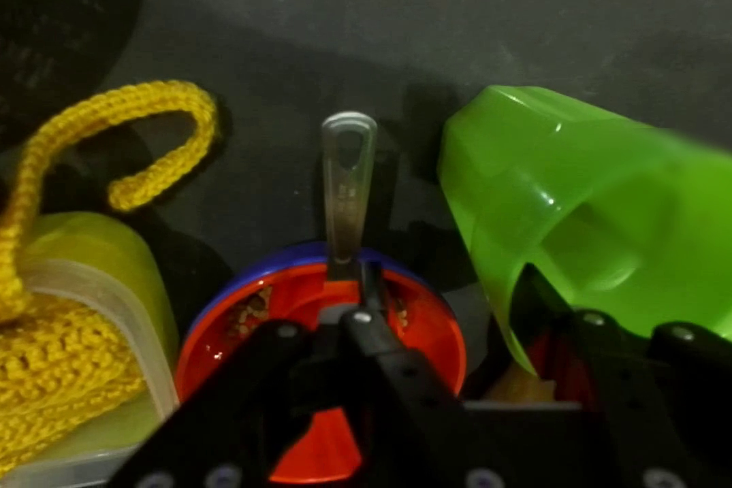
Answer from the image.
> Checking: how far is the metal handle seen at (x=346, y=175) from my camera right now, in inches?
7.2 in
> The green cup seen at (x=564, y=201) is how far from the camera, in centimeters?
13.0 cm
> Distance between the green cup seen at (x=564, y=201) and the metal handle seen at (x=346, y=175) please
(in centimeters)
7.9 cm
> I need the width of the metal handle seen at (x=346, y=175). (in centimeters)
1.7 cm
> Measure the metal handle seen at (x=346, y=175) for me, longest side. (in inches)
2.4 in
